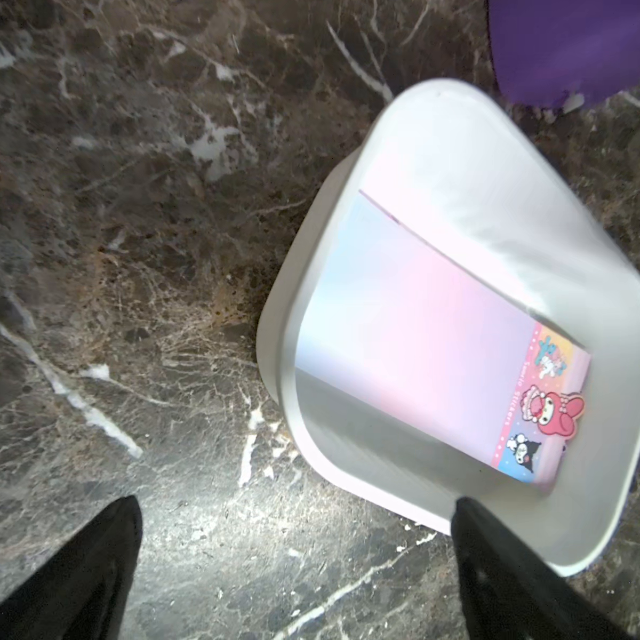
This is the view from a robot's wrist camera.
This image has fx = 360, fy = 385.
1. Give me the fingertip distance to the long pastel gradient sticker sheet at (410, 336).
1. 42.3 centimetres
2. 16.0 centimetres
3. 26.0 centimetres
2
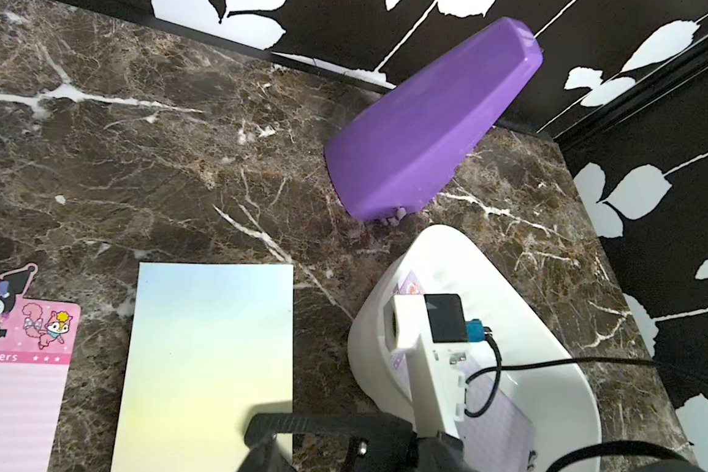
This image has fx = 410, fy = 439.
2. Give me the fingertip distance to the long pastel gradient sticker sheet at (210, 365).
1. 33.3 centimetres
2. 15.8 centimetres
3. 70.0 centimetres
2
